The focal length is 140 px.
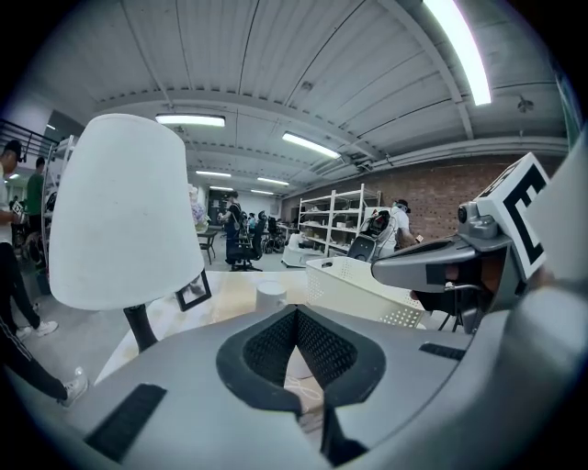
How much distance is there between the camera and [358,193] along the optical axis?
106.04 inches

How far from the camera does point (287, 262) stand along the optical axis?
3.180m

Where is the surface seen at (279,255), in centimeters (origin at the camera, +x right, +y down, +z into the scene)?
(-39.7, 52.3, 400.4)

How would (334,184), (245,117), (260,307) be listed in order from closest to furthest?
(260,307) → (245,117) → (334,184)

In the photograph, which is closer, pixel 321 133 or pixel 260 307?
pixel 260 307

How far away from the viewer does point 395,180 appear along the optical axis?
97.79 inches

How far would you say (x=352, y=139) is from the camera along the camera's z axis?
223.3cm

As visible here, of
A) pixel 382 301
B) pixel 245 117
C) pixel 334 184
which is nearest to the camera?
pixel 382 301

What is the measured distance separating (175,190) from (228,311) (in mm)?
353

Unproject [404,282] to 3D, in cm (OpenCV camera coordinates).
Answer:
(9.9, 4.0, 10.1)

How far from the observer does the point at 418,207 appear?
2061 millimetres

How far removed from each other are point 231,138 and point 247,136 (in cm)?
42.7

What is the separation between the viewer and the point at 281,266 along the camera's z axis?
10.192ft

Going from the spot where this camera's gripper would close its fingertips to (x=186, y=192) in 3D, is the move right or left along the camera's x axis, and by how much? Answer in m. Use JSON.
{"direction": "left", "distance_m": 0.145}

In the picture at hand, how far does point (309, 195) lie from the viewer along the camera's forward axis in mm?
5423

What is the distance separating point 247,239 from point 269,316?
8.878ft

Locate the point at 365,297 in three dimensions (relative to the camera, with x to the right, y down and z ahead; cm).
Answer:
(16.3, 13.7, 28.1)

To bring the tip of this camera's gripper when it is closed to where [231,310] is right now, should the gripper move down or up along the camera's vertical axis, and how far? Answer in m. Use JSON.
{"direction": "down", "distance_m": 0.159}

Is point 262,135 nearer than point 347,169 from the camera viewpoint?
Yes

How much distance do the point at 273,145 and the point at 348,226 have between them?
266.0cm

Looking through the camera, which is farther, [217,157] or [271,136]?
[217,157]

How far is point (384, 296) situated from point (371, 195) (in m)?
3.250

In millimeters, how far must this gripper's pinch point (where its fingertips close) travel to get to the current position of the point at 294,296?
407

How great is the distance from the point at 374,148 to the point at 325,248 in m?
2.635

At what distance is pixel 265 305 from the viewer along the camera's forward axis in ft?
1.057

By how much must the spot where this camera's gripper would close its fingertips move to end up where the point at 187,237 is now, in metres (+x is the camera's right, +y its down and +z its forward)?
(-0.131, -0.054, 0.029)

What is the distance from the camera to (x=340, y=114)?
1.732 meters
